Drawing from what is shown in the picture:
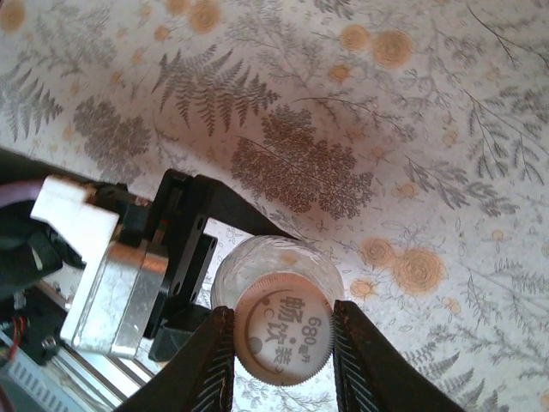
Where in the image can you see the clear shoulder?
(274, 257)

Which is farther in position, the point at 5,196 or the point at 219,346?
the point at 5,196

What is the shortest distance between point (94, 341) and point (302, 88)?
1.005 feet

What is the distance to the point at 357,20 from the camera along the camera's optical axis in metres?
0.341

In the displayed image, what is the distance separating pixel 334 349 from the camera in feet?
0.319

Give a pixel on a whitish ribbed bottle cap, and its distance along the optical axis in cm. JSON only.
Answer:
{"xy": [286, 339], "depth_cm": 9.3}

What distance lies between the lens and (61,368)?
1.344 ft

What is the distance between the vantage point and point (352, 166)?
338 millimetres

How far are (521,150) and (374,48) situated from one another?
16.9 cm

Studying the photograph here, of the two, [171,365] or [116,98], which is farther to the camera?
[116,98]

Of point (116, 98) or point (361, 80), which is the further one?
point (116, 98)

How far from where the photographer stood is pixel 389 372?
57mm

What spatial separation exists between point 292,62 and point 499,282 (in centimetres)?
29.7

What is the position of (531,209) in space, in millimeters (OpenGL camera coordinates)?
(230, 0, -298)

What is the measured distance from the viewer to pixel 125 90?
40.7cm

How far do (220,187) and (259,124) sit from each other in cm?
19.7

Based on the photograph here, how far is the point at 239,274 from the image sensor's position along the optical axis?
138 mm

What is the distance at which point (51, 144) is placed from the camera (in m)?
0.433

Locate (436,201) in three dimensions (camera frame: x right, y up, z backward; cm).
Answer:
(15.3, 0.8, -31.8)
